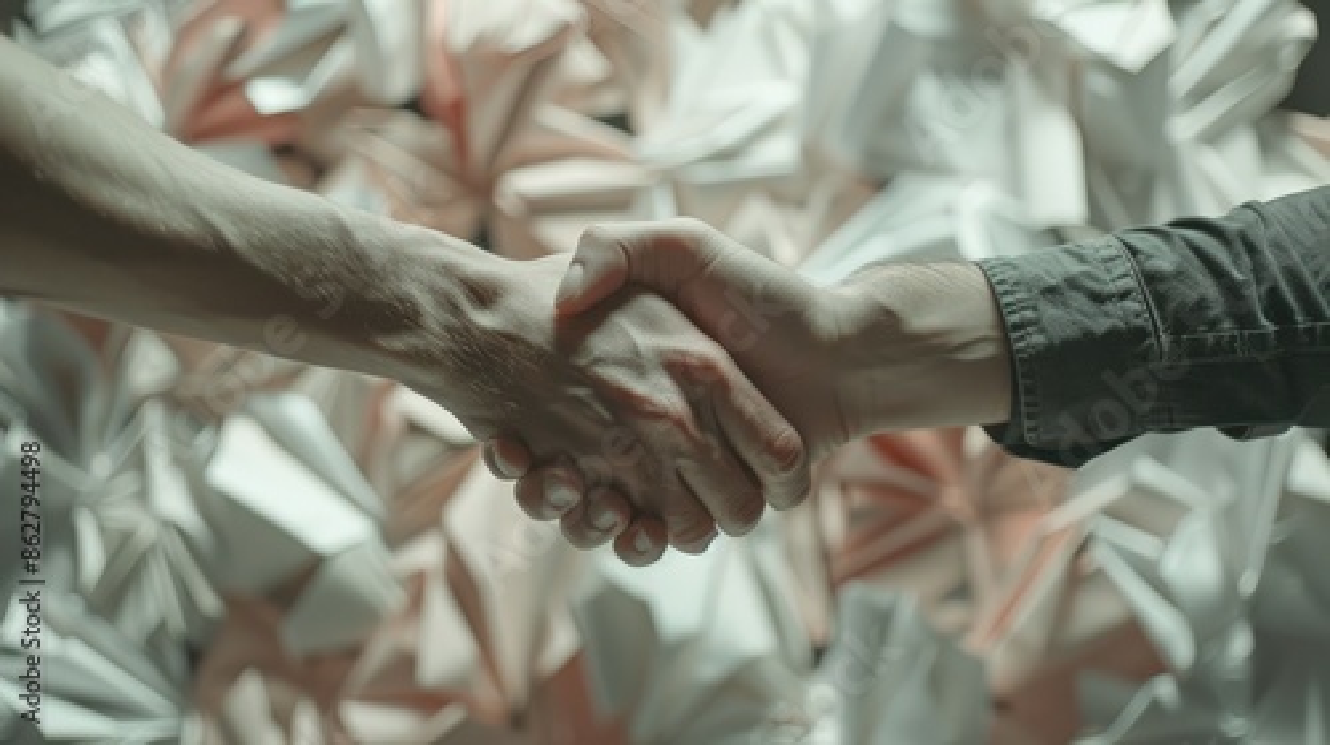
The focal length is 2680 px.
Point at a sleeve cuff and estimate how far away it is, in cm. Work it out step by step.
Pixel: (1075, 349)
Edges: (1070, 246), (1078, 464)
Size in the image = sqrt((1078 - 1070)^2 + (464 - 246)^2) = 218 px
Real size: about 8.8 cm
Depth = focal length * real size / size in the image = 2680 * 8.8 / 218 = 108.2 cm
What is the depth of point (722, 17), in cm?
129.5
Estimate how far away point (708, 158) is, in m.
1.247
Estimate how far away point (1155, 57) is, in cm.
121.9
